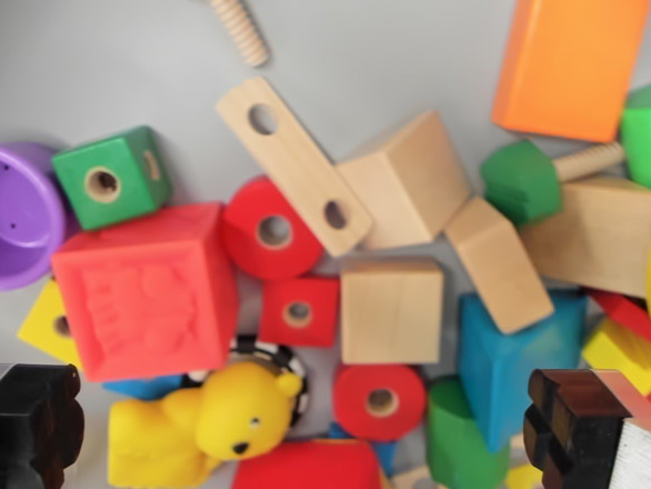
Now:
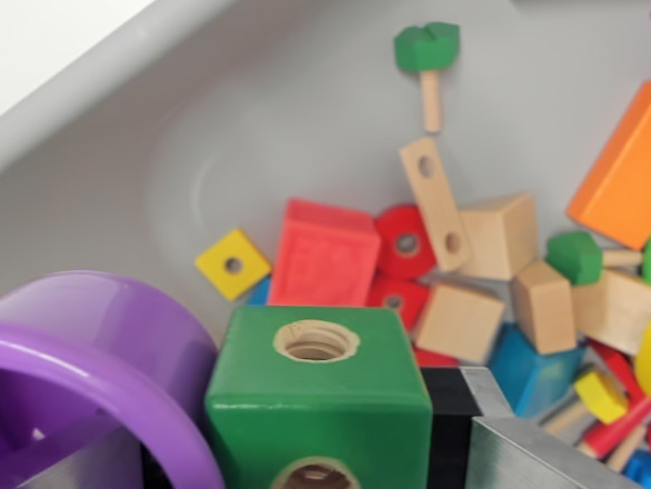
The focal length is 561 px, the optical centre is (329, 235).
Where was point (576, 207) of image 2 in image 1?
[499, 109]
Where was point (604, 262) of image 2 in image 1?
[563, 176]
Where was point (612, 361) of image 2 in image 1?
[622, 311]
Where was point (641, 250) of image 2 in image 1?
[616, 141]
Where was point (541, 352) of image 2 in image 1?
[505, 331]
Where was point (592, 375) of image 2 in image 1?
[602, 335]
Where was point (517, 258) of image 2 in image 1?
[434, 207]
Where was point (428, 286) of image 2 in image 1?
[337, 276]
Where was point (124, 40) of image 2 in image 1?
out of view
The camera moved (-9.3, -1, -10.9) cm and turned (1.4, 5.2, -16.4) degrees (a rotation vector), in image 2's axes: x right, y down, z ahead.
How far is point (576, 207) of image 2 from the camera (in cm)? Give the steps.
Match in image 1: (499, 109)
Lens distortion: small
With the camera's turn undone = (499, 109) rotated by (-1.4, -5.2, 16.4) degrees = (470, 170)
Disparity in x = 470 - 576 = -106 px
Pixels from centre = 470 - 329 = 141 px
Depth = (focal length × move right - pixels from centre × move ahead) / disparity = (561 × (-9.3) - 141 × (-10.9)) / (-106) = (-5217.3 - (-1536.9)) / (-106) = -3680.4 / (-106) = 34.7 cm
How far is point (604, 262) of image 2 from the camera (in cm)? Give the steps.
Match in image 1: (563, 176)
Lens distortion: small
With the camera's turn undone = (563, 176) rotated by (-1.4, -5.2, 16.4) degrees = (511, 250)
Disparity in x = 511 - 604 = -93 px
Pixels from centre = 511 - 329 = 182 px
Depth = (focal length × move right - pixels from centre × move ahead) / disparity = (561 × (-9.3) - 182 × (-10.9)) / (-93) = (-5217.3 - (-1983.8)) / (-93) = -3233.5 / (-93) = 34.8 cm
